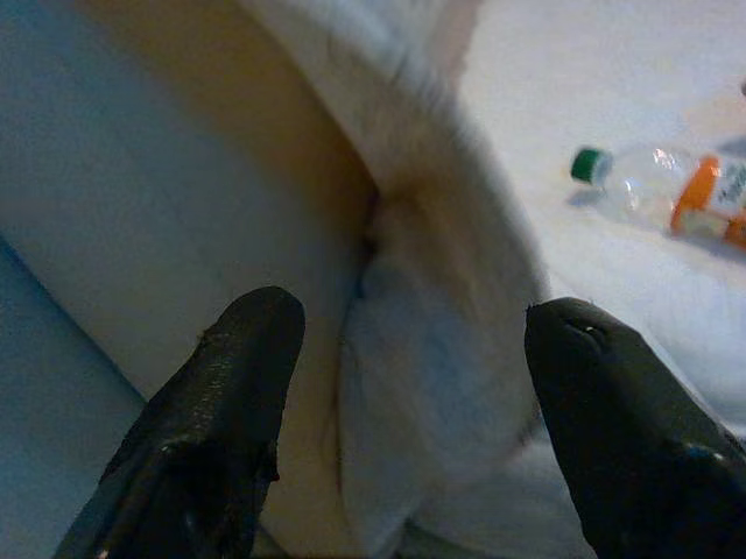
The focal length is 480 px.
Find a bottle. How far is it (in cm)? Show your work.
Position in the image: (670, 198)
Opposite edges: (654, 229), (669, 146)
Span in the image = sqrt((669 - 654)**2 + (229 - 146)**2) = 84 px
True span ~ 6.9 cm
Distance = focal length * true span / span in the image = 480 * 6.9 / 84 = 39.4 cm
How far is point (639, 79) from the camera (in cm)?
57.6
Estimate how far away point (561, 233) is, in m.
0.389
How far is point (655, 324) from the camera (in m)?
0.328
